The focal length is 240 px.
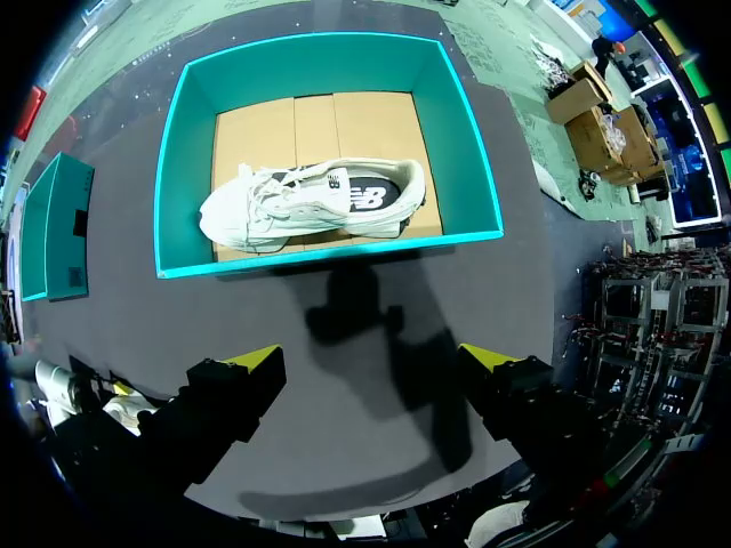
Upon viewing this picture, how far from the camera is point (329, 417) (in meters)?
0.332

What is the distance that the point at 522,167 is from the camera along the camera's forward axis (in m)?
0.412

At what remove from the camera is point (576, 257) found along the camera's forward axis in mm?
1392

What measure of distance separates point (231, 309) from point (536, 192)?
0.614m

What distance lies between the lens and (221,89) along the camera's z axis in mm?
251

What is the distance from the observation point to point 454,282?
37.2 centimetres

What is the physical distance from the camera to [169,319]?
0.292 m

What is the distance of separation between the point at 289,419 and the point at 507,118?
742 mm

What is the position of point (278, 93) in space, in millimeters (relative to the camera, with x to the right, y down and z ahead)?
(-153, -280, 306)

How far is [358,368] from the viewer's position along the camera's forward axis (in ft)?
1.124

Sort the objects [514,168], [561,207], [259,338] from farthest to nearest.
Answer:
1. [561,207]
2. [514,168]
3. [259,338]

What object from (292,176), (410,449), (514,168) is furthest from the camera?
(514,168)

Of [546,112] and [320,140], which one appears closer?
[320,140]

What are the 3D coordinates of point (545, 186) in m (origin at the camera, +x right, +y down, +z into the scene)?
(1.207, -0.526, 1.293)

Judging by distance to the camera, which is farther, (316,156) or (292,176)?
(316,156)

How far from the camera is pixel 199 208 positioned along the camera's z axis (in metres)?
0.269

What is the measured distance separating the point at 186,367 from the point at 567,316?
210.0cm

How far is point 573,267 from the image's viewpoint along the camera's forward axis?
54.54 inches

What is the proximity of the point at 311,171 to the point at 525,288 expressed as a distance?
42.5cm

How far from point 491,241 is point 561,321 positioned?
5.242 feet

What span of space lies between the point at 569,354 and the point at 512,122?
1.916 metres

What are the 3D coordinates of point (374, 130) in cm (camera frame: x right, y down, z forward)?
(0.6, -21.3, 35.0)

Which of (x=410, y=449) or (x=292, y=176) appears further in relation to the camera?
(x=410, y=449)
